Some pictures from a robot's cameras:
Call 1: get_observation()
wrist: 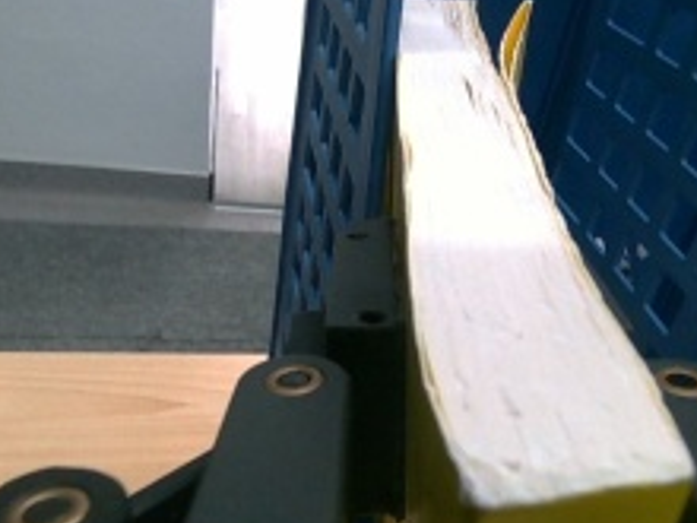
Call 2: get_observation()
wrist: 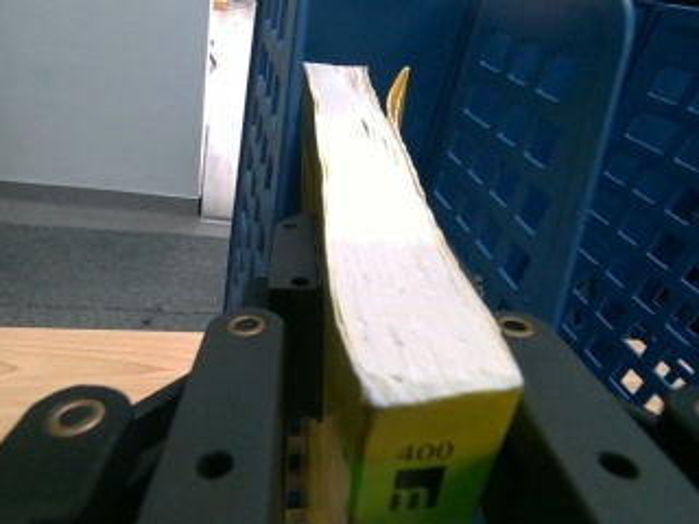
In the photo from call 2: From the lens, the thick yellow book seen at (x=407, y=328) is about 7 centimetres away.
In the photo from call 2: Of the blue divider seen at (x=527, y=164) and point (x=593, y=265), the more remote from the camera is point (x=593, y=265).
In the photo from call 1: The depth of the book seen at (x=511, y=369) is 6 centimetres.
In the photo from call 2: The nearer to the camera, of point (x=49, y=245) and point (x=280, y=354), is point (x=280, y=354).
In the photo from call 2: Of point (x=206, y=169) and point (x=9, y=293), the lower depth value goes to point (x=9, y=293).
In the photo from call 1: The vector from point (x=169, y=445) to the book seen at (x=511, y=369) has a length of 29 centimetres.
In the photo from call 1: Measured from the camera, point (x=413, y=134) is 10 centimetres away.
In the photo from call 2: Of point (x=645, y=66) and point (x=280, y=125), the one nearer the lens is point (x=280, y=125).
